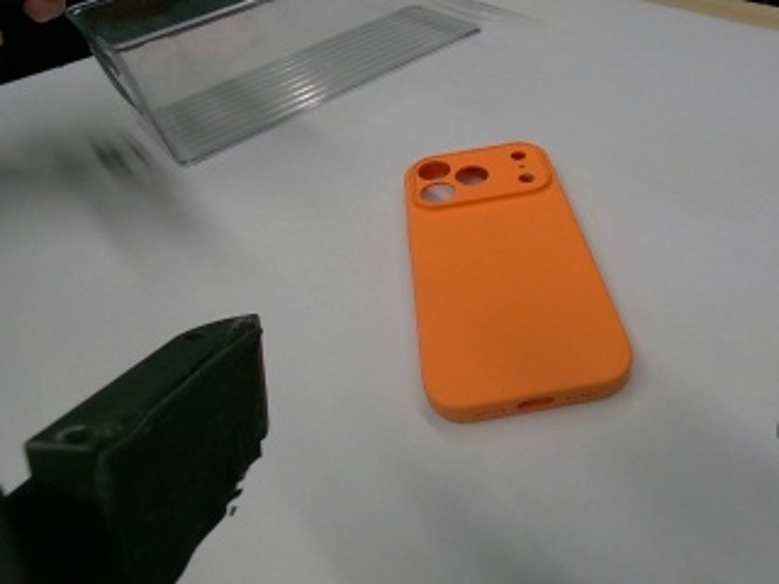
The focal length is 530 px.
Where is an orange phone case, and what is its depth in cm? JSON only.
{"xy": [524, 346], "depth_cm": 19.1}
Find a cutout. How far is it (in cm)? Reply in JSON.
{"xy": [471, 176], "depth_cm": 27.0}
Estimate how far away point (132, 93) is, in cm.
30.3
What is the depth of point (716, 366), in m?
0.190
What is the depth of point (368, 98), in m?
0.361
